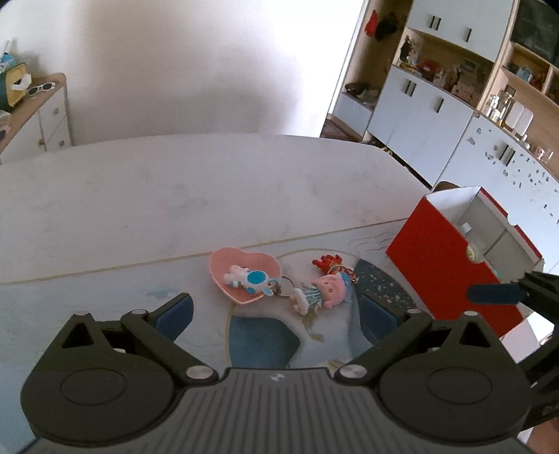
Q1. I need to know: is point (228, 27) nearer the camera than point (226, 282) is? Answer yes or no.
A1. no

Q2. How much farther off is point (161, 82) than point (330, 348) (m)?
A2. 0.611

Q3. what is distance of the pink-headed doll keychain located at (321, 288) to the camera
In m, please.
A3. 0.264

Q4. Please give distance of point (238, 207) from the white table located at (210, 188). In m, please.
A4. 0.057

